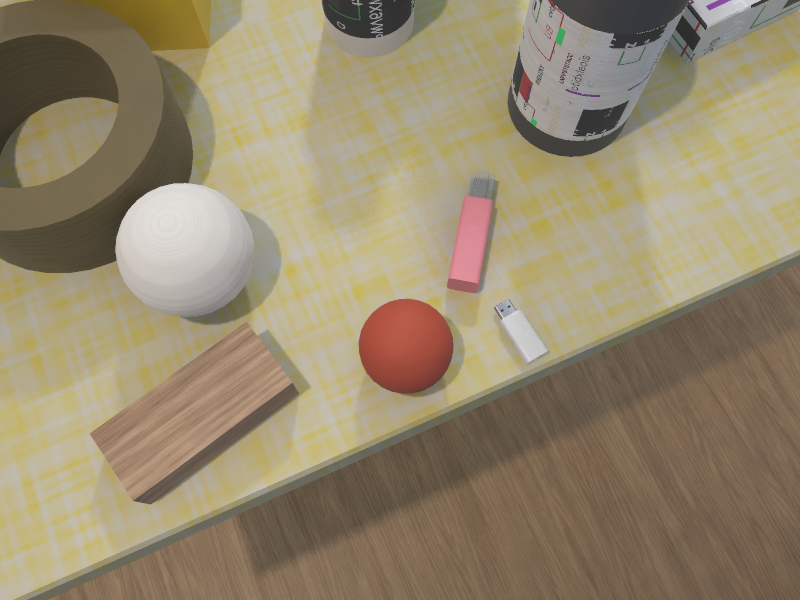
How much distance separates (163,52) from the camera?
38.4 cm

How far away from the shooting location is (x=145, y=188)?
1.057ft

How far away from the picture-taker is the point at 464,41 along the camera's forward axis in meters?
0.387

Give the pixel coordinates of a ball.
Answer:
(406, 346)

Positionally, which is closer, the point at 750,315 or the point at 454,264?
the point at 454,264

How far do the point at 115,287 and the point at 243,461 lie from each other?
0.102 m

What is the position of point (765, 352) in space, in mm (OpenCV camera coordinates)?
(479, 69, 977)

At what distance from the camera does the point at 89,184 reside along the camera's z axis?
0.306m

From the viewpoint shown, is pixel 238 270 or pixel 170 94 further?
pixel 170 94

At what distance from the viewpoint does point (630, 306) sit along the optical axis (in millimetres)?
339

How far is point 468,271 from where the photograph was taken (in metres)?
0.330

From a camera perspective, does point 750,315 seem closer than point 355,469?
No

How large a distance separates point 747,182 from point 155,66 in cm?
28.1

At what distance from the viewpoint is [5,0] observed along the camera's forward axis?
39.5 cm

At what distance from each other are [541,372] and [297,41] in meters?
0.210

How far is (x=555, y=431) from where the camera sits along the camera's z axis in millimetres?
943

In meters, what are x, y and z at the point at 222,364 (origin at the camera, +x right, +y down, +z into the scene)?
(-0.074, 0.027, 0.308)

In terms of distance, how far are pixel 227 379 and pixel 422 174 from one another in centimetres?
13.6
